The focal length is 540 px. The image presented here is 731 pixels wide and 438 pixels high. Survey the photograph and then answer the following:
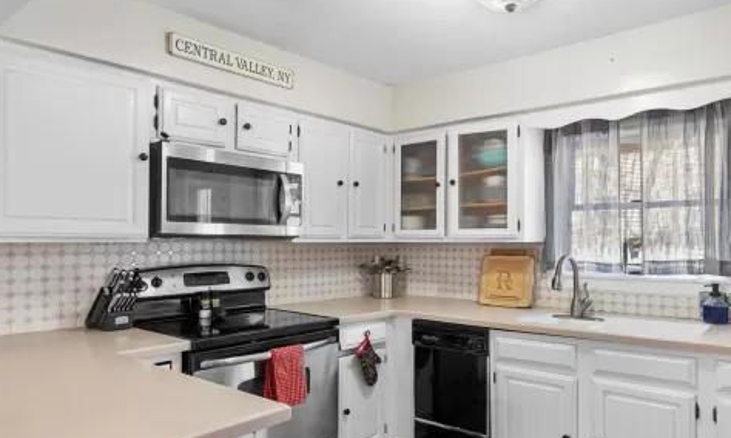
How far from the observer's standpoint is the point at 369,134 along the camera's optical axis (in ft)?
12.1

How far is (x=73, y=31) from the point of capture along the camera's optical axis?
7.56 feet

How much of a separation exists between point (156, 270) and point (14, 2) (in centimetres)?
133

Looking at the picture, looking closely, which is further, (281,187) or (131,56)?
(281,187)

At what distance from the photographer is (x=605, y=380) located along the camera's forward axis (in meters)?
2.43

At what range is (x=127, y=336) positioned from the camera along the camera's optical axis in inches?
92.4

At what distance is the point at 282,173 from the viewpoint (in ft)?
9.75

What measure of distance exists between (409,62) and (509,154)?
829mm

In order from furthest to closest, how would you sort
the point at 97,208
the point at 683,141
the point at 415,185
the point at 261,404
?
the point at 415,185 → the point at 683,141 → the point at 97,208 → the point at 261,404

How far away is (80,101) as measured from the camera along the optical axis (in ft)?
7.64

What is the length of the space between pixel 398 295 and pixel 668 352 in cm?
203

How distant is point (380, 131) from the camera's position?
3.78 meters

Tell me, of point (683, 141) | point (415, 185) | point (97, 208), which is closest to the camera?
point (97, 208)

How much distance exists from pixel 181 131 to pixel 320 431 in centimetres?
163

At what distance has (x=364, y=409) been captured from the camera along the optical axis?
3.05 m

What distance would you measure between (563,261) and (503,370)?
2.42ft

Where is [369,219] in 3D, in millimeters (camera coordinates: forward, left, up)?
(3631, -32, -9)

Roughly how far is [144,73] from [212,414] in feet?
5.99

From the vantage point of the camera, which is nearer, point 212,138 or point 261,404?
point 261,404

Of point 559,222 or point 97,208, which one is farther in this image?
point 559,222

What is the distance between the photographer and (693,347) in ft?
7.14

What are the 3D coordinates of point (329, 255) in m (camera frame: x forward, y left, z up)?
(3.83, 0.25, -0.26)

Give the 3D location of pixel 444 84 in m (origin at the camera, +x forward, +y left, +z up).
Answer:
(3.55, -0.53, 0.88)
